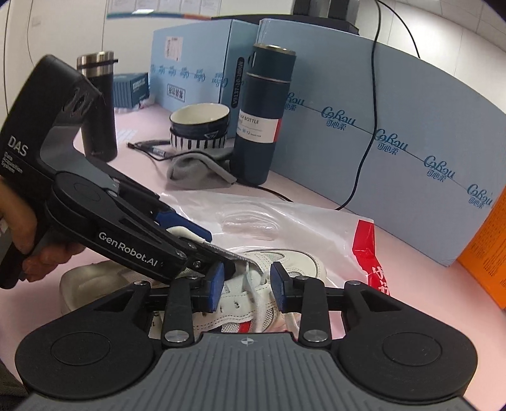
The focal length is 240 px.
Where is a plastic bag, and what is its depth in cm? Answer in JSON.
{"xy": [241, 223], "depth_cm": 29.4}
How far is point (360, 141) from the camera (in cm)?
31.4
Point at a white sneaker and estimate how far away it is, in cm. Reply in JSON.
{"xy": [246, 307], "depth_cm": 14.0}
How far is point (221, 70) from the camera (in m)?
0.42
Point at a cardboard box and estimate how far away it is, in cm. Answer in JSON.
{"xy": [199, 62], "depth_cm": 47.4}
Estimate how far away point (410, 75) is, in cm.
22.2
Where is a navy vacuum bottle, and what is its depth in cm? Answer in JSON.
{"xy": [268, 80], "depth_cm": 28.2}
